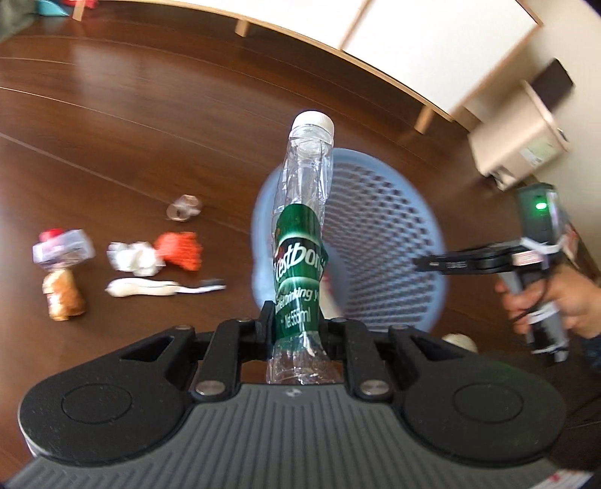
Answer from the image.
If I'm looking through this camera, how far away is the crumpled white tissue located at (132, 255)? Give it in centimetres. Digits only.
36.6
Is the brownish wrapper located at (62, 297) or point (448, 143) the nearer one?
brownish wrapper located at (62, 297)
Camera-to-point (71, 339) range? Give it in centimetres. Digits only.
30.8
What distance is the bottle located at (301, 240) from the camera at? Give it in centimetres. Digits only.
12.9
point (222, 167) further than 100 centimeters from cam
No.
